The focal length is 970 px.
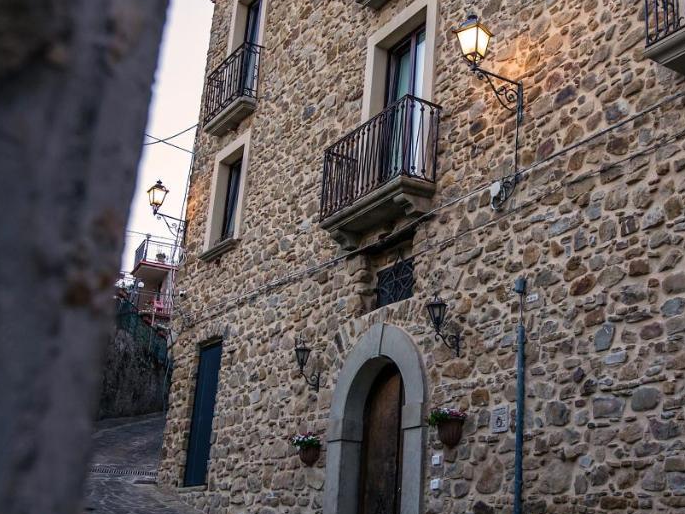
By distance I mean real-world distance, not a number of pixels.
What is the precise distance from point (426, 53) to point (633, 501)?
16.6 feet

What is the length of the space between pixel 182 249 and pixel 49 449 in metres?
14.8

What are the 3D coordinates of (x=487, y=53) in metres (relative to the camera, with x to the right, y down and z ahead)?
(1.28, -1.79, 8.45)

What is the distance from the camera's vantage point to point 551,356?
697cm

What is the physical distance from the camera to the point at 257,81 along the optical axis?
13.6 meters

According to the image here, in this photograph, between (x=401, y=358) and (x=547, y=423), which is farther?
(x=401, y=358)

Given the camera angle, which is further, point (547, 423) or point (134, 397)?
point (134, 397)

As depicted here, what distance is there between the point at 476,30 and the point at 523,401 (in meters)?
3.06

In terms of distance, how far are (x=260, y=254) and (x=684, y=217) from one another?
6.91 meters

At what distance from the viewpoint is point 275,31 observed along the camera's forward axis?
43.7ft

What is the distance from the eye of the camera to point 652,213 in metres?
6.34

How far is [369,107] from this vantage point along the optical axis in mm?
10262

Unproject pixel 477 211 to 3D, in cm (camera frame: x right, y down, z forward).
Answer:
(115, -39, 820)

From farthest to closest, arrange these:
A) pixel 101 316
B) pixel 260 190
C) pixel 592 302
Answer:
pixel 260 190
pixel 592 302
pixel 101 316

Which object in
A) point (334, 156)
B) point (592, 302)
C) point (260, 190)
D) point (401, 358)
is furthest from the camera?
point (260, 190)

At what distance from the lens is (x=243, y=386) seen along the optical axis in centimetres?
1189

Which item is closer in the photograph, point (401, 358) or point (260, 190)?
point (401, 358)

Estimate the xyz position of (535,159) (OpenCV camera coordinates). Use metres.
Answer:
(1.54, -0.78, 7.61)

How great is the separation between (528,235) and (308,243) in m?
3.96

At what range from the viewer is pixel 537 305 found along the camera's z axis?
7.24m

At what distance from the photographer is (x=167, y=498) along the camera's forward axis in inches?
506

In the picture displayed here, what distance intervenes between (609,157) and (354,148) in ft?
12.4

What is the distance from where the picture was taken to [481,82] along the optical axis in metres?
8.51
